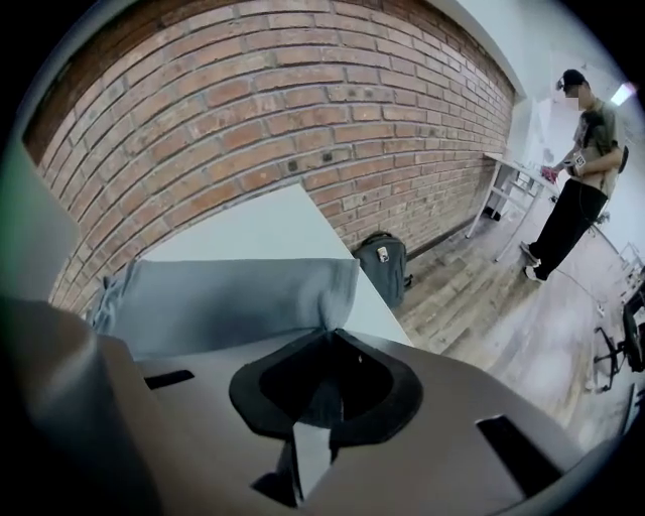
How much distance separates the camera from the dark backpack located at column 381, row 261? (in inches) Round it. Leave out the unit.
27
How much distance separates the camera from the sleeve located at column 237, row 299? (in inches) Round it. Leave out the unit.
5
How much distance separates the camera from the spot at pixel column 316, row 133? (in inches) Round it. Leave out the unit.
14
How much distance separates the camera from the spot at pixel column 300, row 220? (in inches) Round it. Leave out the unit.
9
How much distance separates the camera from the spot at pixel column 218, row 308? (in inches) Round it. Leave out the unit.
5
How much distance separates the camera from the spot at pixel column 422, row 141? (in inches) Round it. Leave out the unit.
19
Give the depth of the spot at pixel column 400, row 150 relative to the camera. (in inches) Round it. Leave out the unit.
19
